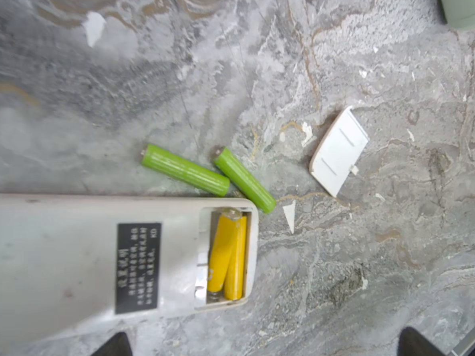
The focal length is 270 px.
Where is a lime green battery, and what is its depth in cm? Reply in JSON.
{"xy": [163, 161], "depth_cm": 12.7}
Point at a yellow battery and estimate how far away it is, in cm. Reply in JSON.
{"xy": [235, 275], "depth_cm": 14.2}
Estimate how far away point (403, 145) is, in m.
0.22
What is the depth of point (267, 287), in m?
0.17
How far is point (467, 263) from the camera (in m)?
0.29
